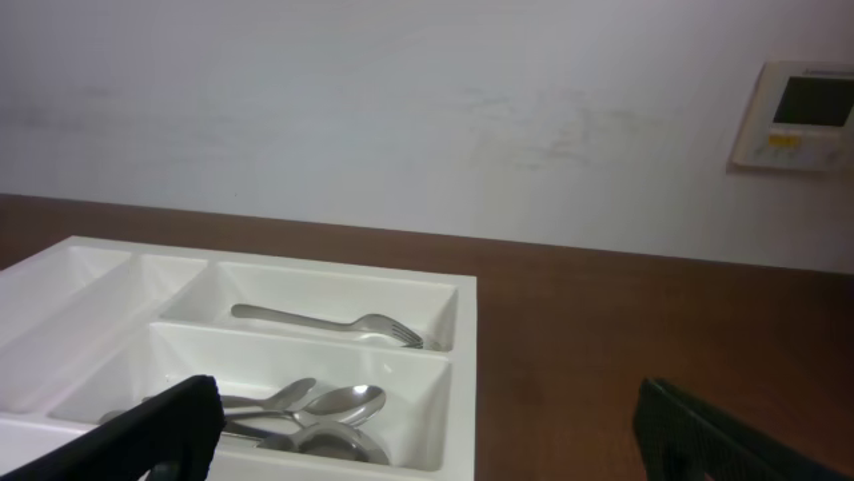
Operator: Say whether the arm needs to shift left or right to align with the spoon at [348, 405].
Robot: Left for the spoon at [348, 405].
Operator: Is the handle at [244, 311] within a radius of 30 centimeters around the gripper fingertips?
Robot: No
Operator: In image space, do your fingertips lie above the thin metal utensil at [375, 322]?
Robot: No.
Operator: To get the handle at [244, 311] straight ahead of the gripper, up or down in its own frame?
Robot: It's down.
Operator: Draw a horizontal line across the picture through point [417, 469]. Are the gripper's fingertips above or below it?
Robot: The gripper's fingertips appear above point [417, 469] in the picture.
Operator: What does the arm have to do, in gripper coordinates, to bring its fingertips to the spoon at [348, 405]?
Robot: It's 5.5 centimeters to the left, 16.7 centimeters down and 16.1 centimeters forward in the gripper's frame.
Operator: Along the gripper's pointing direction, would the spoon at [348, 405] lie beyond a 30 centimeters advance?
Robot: No
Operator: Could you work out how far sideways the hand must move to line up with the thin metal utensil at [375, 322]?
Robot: Roughly 4.7 centimeters to the left.
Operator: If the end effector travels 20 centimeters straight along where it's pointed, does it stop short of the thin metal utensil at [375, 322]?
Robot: Yes
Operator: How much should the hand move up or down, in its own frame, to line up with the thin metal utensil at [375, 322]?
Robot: The gripper should go 17.3 centimeters down.
